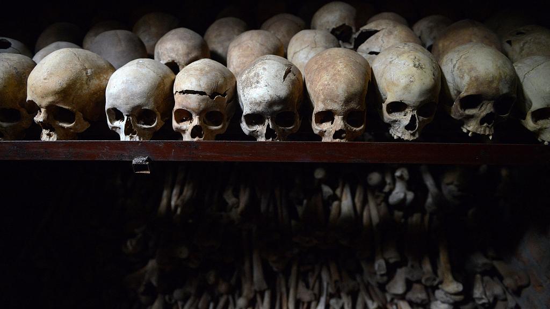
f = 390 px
need width of the human skull near (407,88)
Report lengths in cm. Use a full sentence. Answer: The true width of the human skull near (407,88) is 11.7 centimeters.
The length of the human skull near (407,88) is what, in cm? Use a full sentence. Answer: The actual length of the human skull near (407,88) is close to 18.0 centimeters.
what depth is the human skull near (407,88) at
Report lengths in cm. Use a full sentence. Answer: Along the camera's viewing axis, the human skull near (407,88) is 71.0 centimeters out.
